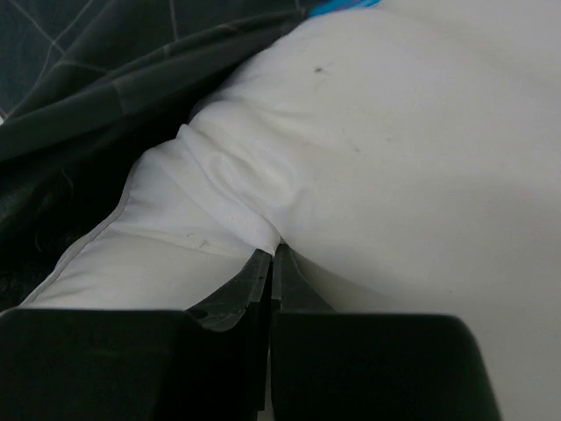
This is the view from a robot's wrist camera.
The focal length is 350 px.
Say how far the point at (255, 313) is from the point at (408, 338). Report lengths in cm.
5.2 cm.

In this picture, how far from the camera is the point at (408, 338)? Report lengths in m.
0.031 m.

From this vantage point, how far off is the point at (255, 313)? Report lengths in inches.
3.1 in.

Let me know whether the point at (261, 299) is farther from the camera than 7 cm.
Yes.

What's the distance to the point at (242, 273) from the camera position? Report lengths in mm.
107 mm.

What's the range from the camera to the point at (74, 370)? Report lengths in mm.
30 mm.

